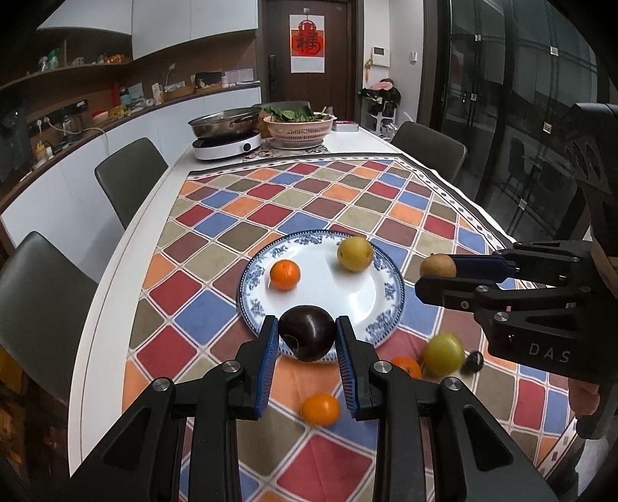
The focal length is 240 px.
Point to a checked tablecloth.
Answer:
[309, 201]

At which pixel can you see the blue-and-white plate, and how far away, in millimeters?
(394, 293), 294 millimeters

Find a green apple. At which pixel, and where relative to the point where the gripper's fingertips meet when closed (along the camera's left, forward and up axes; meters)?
(443,353), offset (-0.140, 0.069, -0.058)

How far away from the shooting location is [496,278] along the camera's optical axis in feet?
0.394

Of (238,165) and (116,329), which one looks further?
(238,165)

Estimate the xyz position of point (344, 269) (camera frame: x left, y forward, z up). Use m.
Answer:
(-0.055, 0.337, -0.010)

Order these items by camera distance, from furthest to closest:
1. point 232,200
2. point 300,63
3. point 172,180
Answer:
point 300,63, point 172,180, point 232,200

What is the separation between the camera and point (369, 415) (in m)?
0.066

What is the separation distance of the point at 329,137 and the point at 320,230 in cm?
68.4

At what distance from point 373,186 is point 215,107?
1.629 metres

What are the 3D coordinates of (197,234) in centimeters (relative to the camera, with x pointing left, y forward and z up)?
(20.5, 41.1, 5.2)

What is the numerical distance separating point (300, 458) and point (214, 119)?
3.221 ft

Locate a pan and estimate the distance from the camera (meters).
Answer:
(222, 125), 0.624 meters

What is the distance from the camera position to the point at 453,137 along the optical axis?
139.7 cm

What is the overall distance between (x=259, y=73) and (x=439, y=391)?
90.24 inches

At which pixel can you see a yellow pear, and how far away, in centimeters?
(354,252), 31.1 centimeters

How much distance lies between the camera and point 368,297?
0.301 metres

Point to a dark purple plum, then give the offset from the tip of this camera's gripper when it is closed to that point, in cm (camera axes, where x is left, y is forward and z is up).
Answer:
(307,338), offset (-0.1, -2.1, -0.1)

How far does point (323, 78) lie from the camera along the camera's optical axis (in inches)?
71.63

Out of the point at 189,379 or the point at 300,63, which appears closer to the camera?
the point at 189,379

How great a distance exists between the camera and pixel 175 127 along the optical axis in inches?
57.34

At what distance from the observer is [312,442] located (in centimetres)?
17.9

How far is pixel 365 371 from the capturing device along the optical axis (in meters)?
0.079
